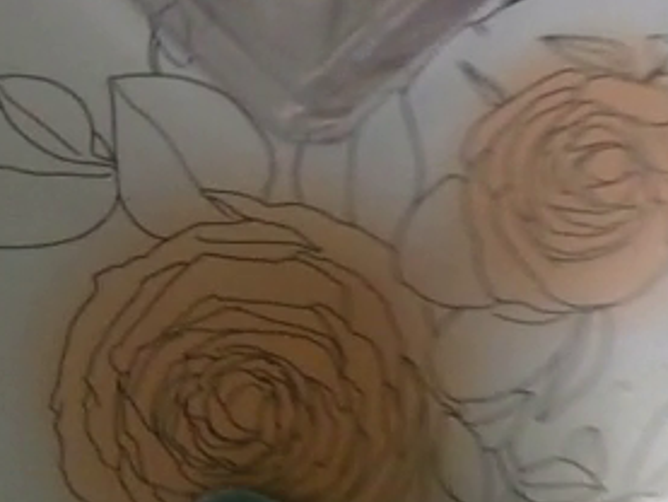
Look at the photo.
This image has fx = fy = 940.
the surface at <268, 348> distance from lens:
10.1 cm
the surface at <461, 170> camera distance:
9.7 cm
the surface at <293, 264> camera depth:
9.9 cm
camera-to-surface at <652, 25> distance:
9.5 cm
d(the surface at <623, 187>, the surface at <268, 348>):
4.1 cm
